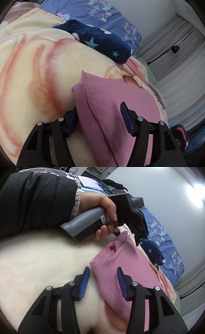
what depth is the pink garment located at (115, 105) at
0.133 m.
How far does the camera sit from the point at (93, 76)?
0.147 m.
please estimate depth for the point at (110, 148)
0.081 m.
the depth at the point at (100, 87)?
0.139 m.
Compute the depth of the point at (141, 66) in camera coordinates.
0.754 m.
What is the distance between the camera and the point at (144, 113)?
0.207 m.
